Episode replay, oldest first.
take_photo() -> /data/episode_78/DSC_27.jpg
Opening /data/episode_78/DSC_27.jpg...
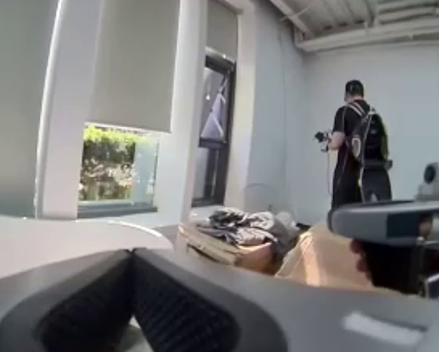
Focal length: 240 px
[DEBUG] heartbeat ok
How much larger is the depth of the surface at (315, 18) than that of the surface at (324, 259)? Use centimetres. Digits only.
175
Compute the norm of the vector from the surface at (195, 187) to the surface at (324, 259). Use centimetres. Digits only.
153
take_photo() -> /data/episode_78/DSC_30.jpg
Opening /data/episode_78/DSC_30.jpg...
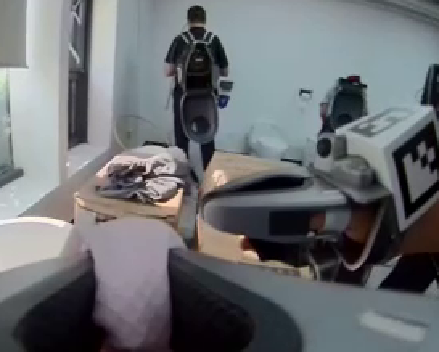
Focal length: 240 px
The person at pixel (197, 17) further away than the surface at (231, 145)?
no
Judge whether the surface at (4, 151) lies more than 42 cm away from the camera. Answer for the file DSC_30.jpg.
yes
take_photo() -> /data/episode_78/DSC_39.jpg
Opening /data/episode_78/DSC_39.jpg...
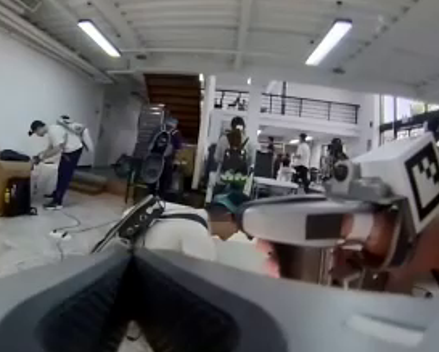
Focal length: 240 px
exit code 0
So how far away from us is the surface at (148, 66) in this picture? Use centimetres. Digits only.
390
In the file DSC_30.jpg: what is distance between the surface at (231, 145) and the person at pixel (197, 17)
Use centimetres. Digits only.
191
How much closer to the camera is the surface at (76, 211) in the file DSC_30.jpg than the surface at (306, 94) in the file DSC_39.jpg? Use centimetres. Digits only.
423
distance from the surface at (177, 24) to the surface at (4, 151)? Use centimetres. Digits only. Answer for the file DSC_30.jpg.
270
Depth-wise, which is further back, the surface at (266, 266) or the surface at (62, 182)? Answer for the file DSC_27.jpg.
surface at (266, 266)
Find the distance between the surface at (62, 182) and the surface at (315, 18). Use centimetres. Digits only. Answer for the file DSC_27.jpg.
358
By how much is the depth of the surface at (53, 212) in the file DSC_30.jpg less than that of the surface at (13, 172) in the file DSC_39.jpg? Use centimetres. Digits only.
95
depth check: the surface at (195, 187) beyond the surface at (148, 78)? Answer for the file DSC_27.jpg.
yes
